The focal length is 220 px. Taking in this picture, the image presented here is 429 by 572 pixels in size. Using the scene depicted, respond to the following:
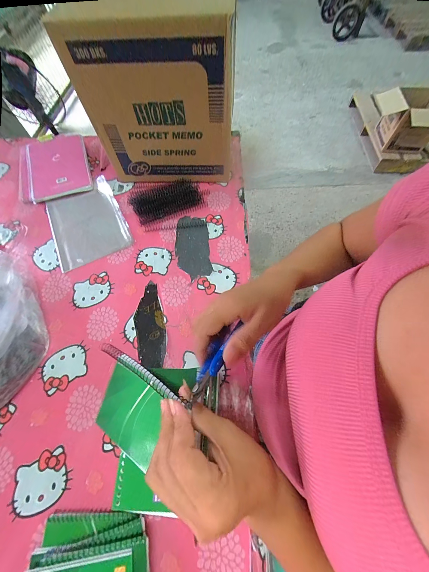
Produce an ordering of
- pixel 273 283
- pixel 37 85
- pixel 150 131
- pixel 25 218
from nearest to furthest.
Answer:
pixel 273 283 → pixel 150 131 → pixel 25 218 → pixel 37 85

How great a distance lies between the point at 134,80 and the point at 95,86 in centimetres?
8.0

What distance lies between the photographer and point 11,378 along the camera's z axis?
1.171 feet

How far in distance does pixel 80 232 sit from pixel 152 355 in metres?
0.360

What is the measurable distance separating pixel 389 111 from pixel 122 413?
2914mm

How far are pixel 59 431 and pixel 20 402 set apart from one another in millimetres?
94

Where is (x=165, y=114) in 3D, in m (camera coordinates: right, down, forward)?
(-0.100, -0.350, 0.445)

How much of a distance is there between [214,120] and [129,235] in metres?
0.308

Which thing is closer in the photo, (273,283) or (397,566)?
(397,566)

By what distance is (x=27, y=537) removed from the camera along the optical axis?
30.8cm

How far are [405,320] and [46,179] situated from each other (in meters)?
0.800

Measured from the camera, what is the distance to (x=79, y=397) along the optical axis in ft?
1.254

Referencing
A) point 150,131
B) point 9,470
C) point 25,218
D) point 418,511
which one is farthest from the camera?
point 25,218

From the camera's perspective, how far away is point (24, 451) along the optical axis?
353 mm

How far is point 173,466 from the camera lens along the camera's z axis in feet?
0.507

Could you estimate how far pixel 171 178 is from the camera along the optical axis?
0.582m

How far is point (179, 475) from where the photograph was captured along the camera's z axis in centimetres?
15.2

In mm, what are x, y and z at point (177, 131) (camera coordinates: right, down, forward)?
(-79, -336, 474)

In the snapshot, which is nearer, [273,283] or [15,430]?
[273,283]

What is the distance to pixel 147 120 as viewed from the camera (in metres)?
0.456

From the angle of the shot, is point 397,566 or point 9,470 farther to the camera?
point 9,470

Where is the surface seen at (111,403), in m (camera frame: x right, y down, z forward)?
(-0.118, 0.135, 0.251)

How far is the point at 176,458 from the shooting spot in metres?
0.156
